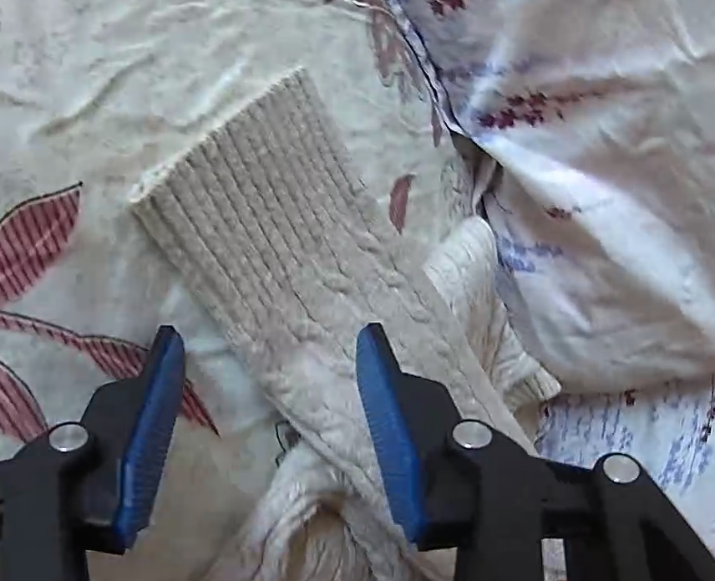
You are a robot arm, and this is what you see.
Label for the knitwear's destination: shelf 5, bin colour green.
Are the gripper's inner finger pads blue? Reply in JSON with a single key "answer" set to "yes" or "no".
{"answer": "yes"}
Which is closer to where the photo was taken from, the surface at column 523, row 371 or the ribbed cuff near column 261, row 205?
ribbed cuff near column 261, row 205
How far does the camera sit from the surface at column 104, row 528? I need it in millimeters. Number only.
65
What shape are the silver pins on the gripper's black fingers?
The silver pins look round.
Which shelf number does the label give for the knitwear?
The label gives shelf 5.
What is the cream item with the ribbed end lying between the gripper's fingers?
It is a knitted garment, with what looks like a sleeve stretched out.
